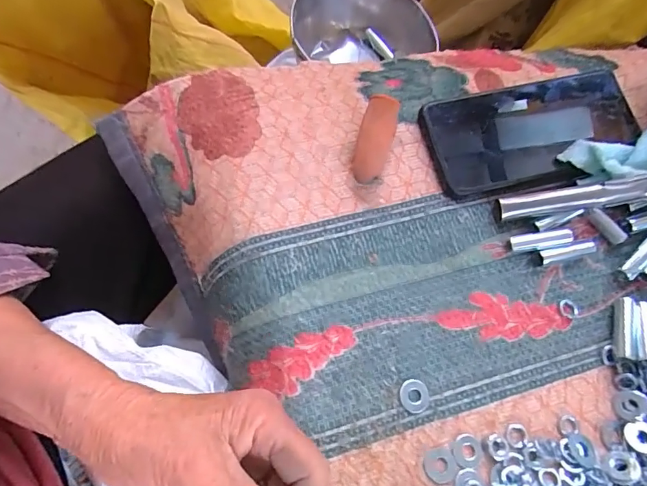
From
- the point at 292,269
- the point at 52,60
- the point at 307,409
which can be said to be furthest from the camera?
the point at 52,60

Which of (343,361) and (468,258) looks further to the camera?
(468,258)

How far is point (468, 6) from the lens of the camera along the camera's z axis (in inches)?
29.22

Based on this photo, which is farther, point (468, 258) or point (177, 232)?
point (177, 232)

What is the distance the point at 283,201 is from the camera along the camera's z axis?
11.69 inches

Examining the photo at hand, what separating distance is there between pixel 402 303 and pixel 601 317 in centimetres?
13.8

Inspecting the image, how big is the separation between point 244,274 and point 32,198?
0.23 m

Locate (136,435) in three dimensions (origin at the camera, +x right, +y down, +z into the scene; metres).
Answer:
(-0.085, 0.088, 0.199)

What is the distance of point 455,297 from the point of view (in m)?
0.29

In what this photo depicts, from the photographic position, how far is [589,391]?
11.05 inches

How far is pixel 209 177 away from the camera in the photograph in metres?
0.31

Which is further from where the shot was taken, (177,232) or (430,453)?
(177,232)

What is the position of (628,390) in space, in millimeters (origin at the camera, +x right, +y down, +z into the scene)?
(194, 94, 278)

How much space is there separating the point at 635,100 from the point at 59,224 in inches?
19.06

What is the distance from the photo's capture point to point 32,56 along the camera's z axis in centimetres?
57.1

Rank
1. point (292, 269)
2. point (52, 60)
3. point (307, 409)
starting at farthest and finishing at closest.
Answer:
point (52, 60)
point (292, 269)
point (307, 409)

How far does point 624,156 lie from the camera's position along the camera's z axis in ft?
1.01

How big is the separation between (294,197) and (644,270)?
9.67 inches

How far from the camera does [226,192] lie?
0.30 m

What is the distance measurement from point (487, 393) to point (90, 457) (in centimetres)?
22.3

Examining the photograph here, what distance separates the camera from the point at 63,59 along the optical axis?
23.43 inches

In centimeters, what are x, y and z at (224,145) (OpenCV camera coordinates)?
(-7.0, -6.9, 31.1)

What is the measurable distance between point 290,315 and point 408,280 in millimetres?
82
